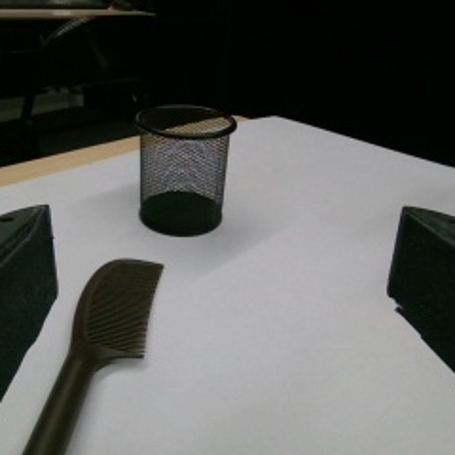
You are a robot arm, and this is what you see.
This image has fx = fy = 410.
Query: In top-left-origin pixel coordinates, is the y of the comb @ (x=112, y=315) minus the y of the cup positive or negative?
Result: positive
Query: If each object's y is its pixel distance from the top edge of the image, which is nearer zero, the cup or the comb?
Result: the cup
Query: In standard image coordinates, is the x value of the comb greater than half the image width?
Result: no
